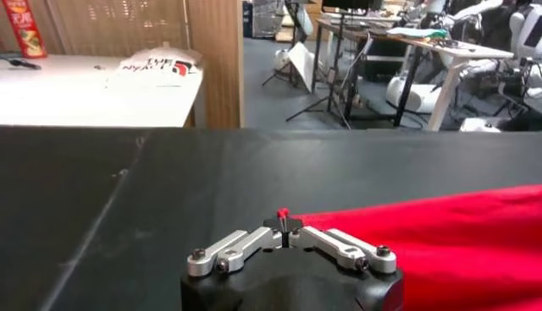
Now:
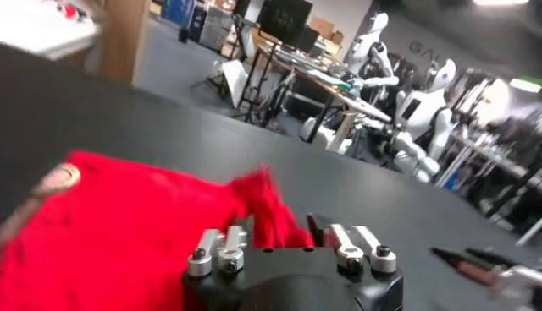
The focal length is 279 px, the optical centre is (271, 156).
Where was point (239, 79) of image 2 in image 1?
[306, 61]
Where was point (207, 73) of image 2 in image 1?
[272, 66]
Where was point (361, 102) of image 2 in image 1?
[466, 46]
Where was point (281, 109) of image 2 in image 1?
[357, 78]
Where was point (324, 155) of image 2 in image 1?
[489, 142]
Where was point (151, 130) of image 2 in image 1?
[324, 177]
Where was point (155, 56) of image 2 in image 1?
hidden
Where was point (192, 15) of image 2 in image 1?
[242, 13]
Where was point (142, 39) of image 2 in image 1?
[241, 68]
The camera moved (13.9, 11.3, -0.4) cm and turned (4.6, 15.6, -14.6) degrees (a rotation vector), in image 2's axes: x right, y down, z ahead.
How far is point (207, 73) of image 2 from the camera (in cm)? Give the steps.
In image 1: (272, 66)
Lens distortion: small
Corrected for the turn = (272, 66) rotated by (-4.6, -15.6, 14.6) degrees = (216, 82)
Shift in x = 216 - 207 = 9 px, too small to triangulate
Depth by eye ≈ 409.1 cm
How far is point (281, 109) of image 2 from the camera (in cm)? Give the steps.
In image 1: (357, 78)
Lens distortion: small
Corrected for the turn = (357, 78) rotated by (-4.6, -15.6, 14.6) degrees = (291, 118)
Shift in x = 291 - 281 = 10 px
Pixels from centre = 291 - 271 = 20 px
Depth = (focal length × move right - pixels from centre × move ahead) / shift = (279 × 13.9 - 20 × (-0.4)) / 10 = (3878.1 - (-8)) / 10 = 3886.1 / 10 = 388.6 cm
